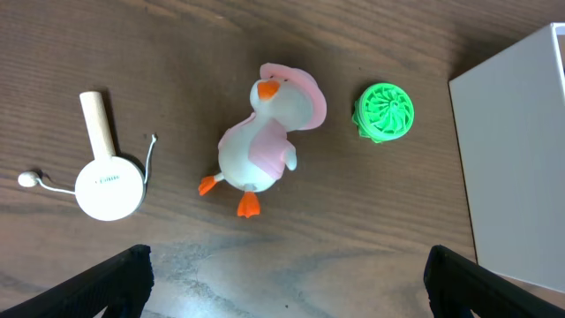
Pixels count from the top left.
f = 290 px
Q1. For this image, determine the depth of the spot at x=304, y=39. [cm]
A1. approx. 27.8cm

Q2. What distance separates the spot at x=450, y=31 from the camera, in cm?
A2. approx. 30.6cm

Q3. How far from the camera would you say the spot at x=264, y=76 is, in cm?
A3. approx. 23.4cm

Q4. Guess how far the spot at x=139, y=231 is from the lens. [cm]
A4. approx. 23.2cm

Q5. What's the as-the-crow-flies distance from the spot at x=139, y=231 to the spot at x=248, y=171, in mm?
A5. approx. 107mm

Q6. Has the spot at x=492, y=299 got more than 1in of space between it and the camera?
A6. yes

